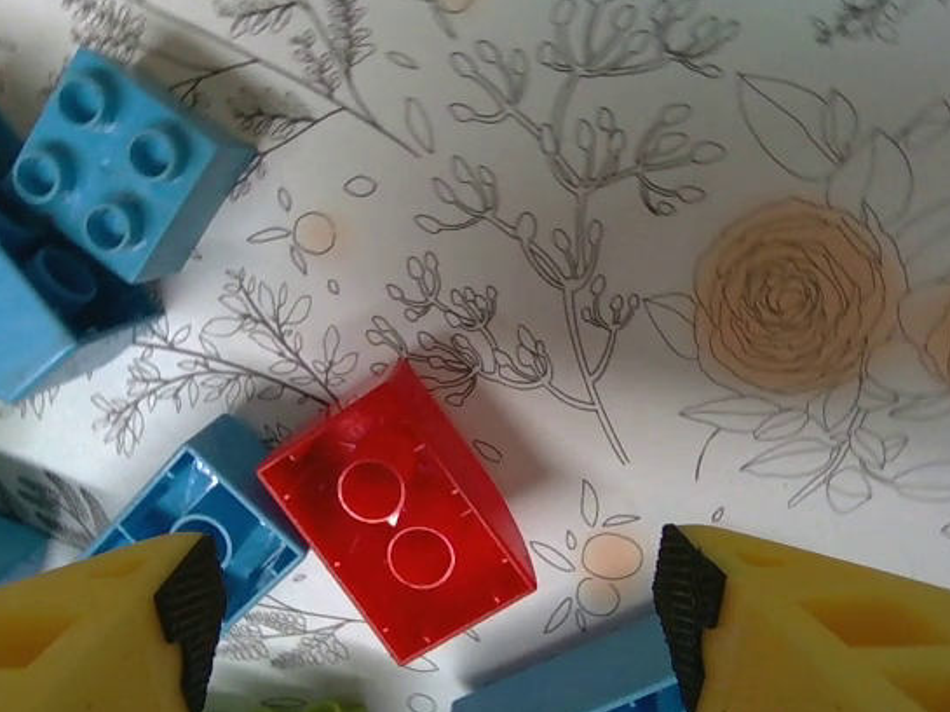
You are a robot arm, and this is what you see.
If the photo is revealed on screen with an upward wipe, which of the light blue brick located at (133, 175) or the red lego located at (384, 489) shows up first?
the red lego
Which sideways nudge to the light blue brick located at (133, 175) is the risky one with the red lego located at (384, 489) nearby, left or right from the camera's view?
right
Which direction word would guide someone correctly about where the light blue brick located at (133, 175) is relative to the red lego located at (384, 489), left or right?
left
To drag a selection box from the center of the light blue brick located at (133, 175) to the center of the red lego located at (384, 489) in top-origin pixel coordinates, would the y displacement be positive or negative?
positive
